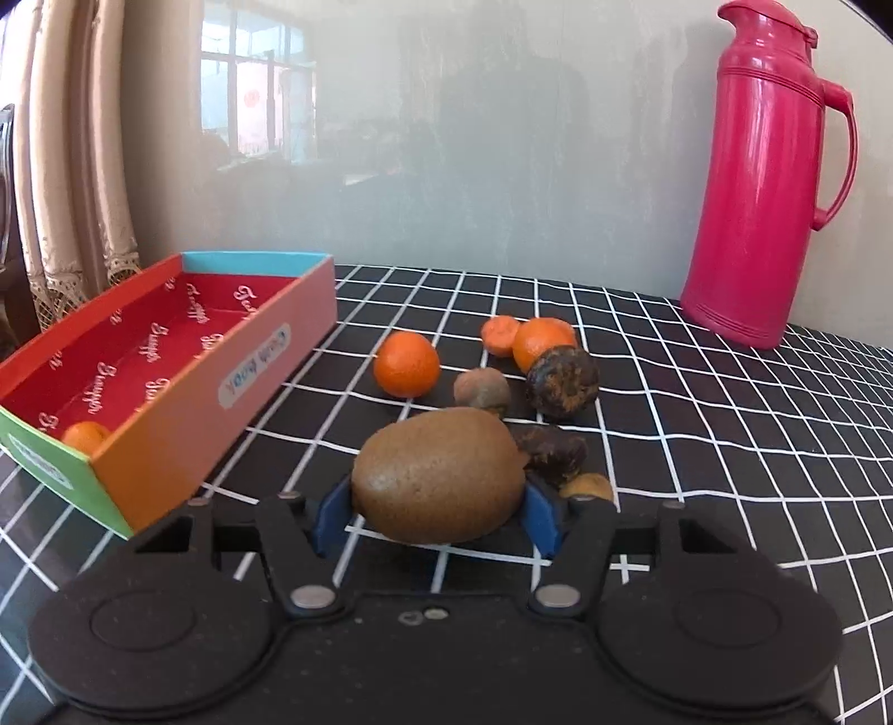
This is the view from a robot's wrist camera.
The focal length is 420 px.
Quick check: width of the tangerine at (x=407, y=363)? [inches] Just the number.
1.5
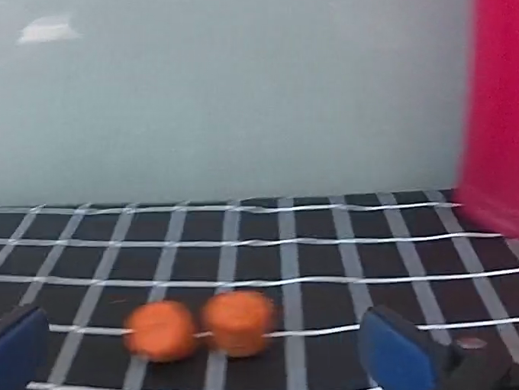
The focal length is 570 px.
Quick check: width of the orange at (x=157, y=329)? [inches] Just the number.
1.4
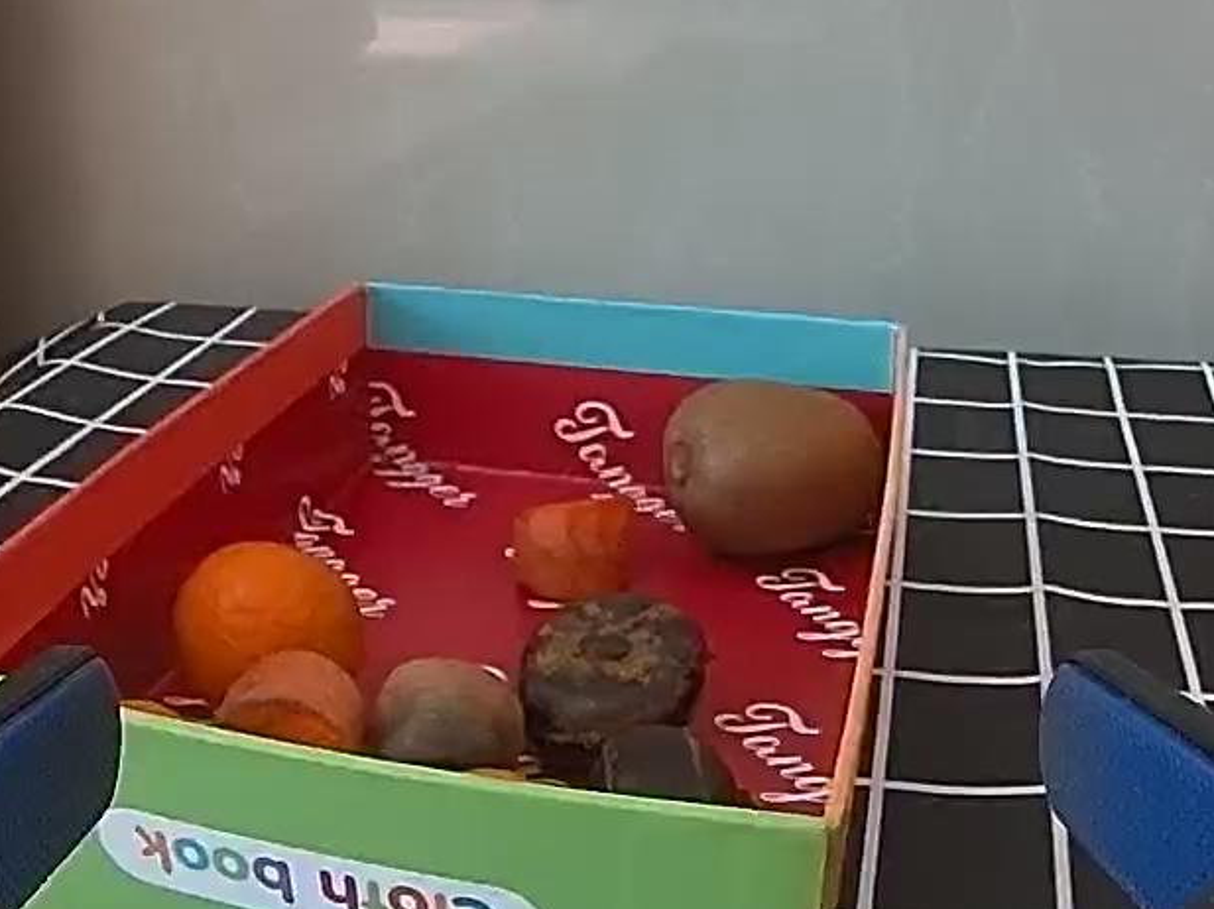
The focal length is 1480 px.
Quick check: width of the kiwi at (x=766, y=465)? [inches] Just the number.
2.3
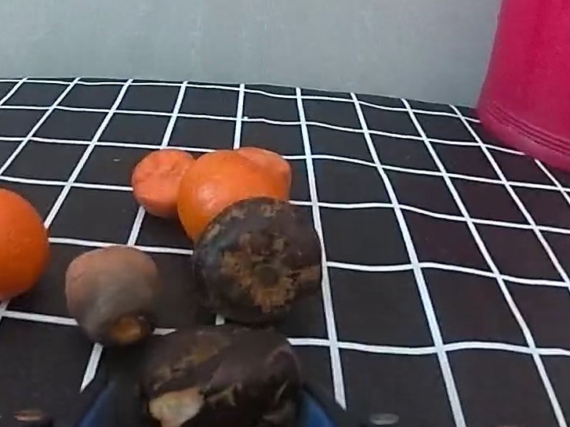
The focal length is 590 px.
Quick check: width of the dark wrinkled fruit at (x=258, y=255)? [inches] Just the number.
1.7
